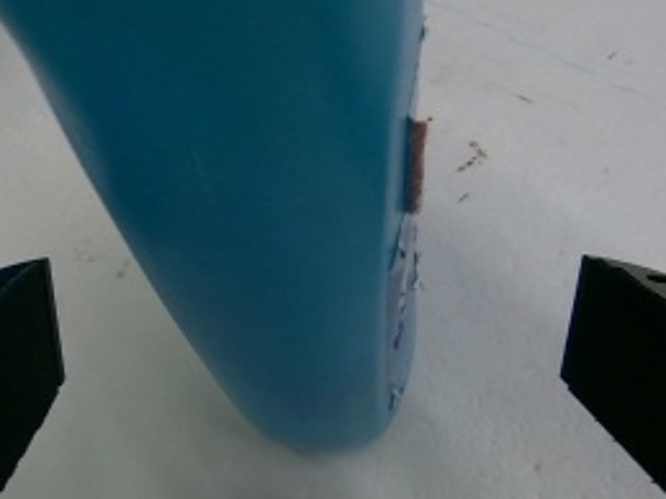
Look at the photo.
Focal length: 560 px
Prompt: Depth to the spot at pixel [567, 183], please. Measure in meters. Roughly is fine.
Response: Depth: 0.20 m.

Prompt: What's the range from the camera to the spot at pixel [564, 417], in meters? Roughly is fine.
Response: Close to 0.16 m.

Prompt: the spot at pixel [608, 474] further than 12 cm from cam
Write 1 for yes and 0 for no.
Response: 1

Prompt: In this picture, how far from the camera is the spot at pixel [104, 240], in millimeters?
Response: Somewhere near 205 mm.

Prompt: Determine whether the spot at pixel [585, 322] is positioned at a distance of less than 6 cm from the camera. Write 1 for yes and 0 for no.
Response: 0

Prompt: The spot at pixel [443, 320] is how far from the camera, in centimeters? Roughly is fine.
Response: The camera is 18 cm from the spot at pixel [443, 320].

